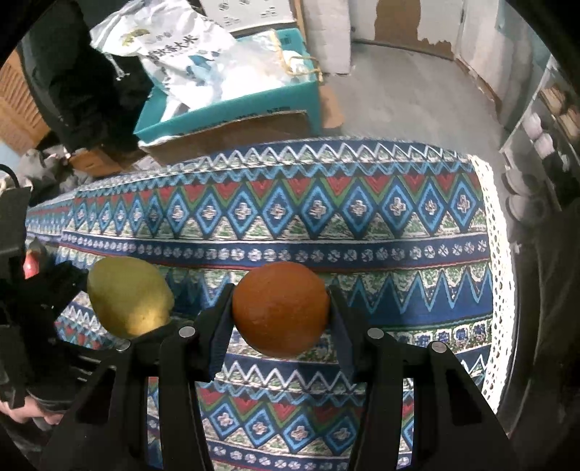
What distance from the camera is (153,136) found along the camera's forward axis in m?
0.35

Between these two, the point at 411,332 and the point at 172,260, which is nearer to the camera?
the point at 411,332

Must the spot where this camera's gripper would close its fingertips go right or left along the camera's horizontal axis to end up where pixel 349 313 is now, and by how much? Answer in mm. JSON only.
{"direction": "right", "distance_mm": 29}

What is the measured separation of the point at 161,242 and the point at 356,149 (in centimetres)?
22.4

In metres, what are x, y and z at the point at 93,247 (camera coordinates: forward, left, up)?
(0.238, 0.268, -0.020)

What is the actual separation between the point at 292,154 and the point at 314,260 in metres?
0.10

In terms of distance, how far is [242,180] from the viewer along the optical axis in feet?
0.69

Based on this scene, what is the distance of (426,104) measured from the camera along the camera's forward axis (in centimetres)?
67.6

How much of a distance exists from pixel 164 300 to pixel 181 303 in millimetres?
55

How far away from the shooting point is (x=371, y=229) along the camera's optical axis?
0.18 m

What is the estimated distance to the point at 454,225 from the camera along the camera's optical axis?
0.16 m

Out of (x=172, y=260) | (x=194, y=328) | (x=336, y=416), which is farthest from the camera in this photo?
(x=172, y=260)

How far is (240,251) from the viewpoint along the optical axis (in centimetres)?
20.5

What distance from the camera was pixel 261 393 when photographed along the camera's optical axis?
159 millimetres

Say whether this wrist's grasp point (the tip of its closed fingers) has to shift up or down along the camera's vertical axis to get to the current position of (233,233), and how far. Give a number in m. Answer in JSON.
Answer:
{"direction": "up", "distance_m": 0.037}

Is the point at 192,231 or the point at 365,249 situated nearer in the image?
the point at 365,249

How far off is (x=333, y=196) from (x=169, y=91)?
413mm

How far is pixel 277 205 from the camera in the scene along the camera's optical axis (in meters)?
0.20

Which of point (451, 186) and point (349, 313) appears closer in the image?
point (349, 313)

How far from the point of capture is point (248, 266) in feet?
0.66

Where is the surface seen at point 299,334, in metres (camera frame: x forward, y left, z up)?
(0.088, -0.008, -0.042)

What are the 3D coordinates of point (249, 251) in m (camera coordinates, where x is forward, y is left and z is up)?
(0.203, 0.028, -0.016)

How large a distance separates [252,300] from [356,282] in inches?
4.45

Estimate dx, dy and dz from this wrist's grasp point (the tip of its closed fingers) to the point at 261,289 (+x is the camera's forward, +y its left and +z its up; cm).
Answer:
(-3.6, 0.9, 1.3)

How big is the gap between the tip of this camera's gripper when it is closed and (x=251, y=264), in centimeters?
7.7

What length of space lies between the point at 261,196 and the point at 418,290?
16.4 centimetres

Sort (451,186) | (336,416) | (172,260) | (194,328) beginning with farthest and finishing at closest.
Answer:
(172,260), (451,186), (336,416), (194,328)
